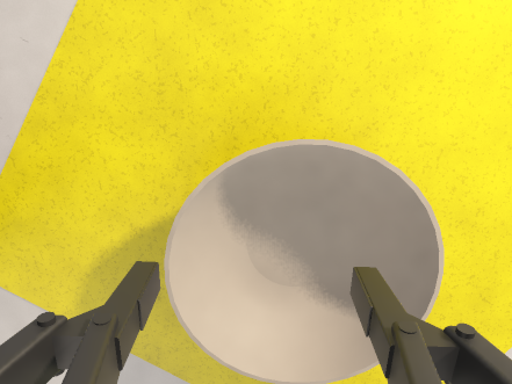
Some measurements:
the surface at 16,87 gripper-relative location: 16 cm left / 5 cm up / 15 cm forward.
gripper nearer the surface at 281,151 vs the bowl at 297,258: The surface at 281,151.
